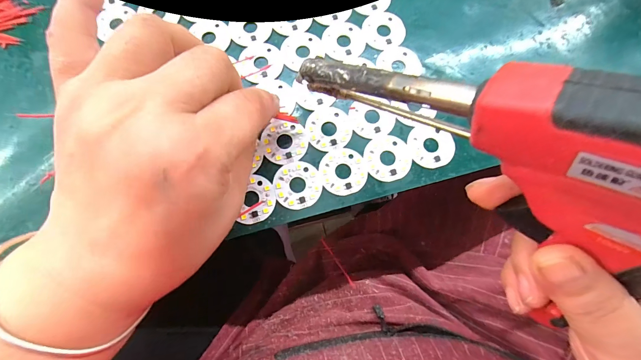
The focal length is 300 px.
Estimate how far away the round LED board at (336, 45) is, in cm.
21.6
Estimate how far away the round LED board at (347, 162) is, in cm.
19.4
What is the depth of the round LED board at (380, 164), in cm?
19.5
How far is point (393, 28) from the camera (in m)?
0.22
